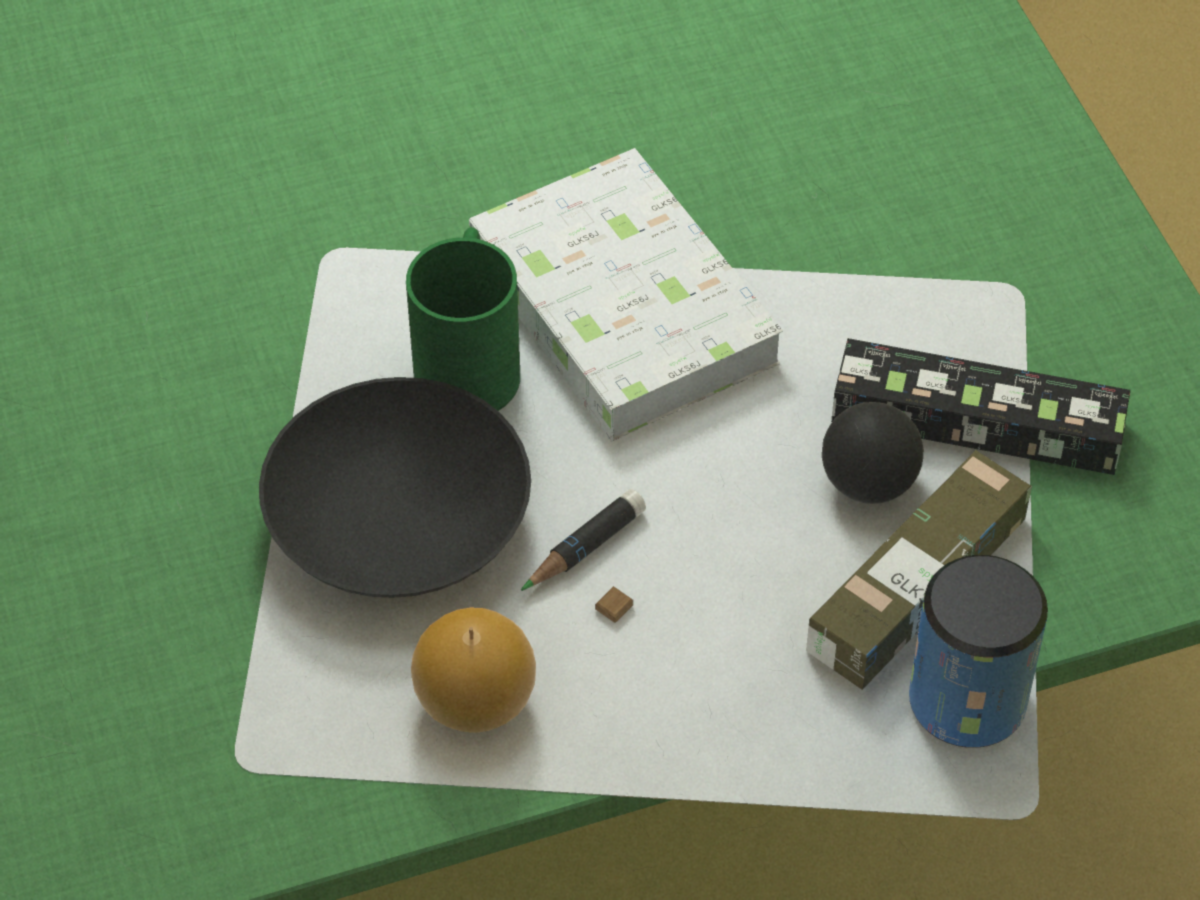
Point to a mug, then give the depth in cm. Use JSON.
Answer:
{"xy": [469, 342], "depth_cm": 183.3}

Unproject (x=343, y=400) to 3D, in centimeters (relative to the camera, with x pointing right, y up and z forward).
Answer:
(-17.0, 3.3, 186.2)

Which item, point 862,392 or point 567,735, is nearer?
point 567,735

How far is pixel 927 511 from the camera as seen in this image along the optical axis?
1.802 meters

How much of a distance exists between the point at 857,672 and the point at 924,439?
205 millimetres

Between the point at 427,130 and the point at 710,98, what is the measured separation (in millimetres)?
212

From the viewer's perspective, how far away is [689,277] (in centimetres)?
192.7

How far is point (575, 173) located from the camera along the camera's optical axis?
1986mm

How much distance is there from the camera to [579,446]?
1882mm

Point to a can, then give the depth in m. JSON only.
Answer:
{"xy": [977, 650], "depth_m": 1.653}

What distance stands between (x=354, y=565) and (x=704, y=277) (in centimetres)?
32.1

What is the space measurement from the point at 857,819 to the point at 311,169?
0.826 meters

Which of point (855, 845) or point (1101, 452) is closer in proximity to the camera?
point (1101, 452)

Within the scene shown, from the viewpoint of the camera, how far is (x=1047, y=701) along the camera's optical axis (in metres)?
2.568

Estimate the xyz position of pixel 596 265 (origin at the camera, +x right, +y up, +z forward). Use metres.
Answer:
(-0.002, 0.127, 1.934)

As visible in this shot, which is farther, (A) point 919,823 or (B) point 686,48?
(A) point 919,823

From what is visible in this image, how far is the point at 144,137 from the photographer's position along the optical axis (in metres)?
2.059

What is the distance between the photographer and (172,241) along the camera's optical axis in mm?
1996

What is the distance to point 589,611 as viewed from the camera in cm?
180.1
